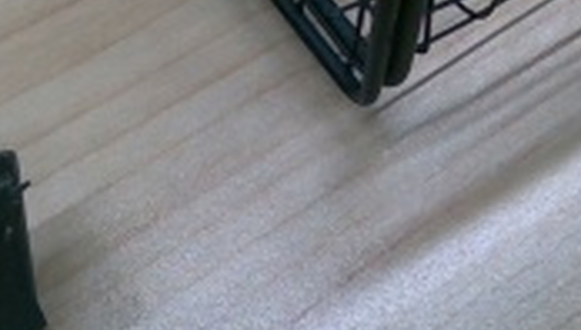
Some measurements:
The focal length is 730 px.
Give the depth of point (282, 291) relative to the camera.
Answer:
10.0 centimeters
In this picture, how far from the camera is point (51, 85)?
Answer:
11.4 centimeters
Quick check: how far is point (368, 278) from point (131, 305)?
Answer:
3.2 centimeters
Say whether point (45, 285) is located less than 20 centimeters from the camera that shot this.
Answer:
yep
